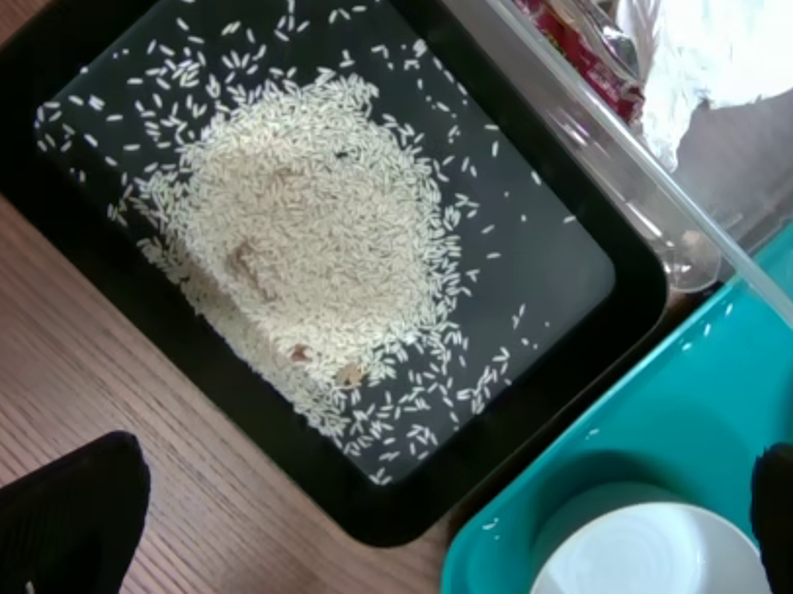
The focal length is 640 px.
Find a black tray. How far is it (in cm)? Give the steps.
Position in the image: (67, 40)
Opposite edges: (161, 345), (483, 55)
Span in the image = sqrt((483 - 161)^2 + (345 - 55)^2) = 433 px
Actual span: about 20.3 cm
Distance = focal length * actual span / span in the image = 640 * 20.3 / 433 = 30.0 cm
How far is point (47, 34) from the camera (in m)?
0.27
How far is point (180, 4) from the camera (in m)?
0.29
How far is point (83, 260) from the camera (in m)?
0.28
